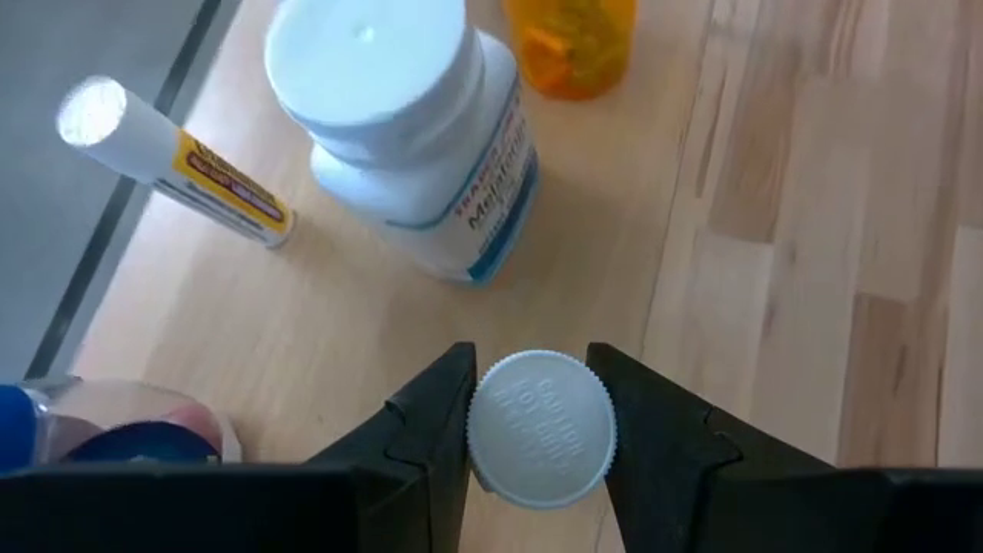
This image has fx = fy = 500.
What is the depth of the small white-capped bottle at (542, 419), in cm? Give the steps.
Real span ≈ 2.6 cm
Endpoints: (542, 351), (542, 509)
Apparent span = 509 - 351 = 158 px
Distance = focal length · real span / apparent span = 500 · 2.6 / 158 = 8.2 cm
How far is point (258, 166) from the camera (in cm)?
19.1
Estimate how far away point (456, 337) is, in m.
0.155
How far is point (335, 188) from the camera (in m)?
0.112
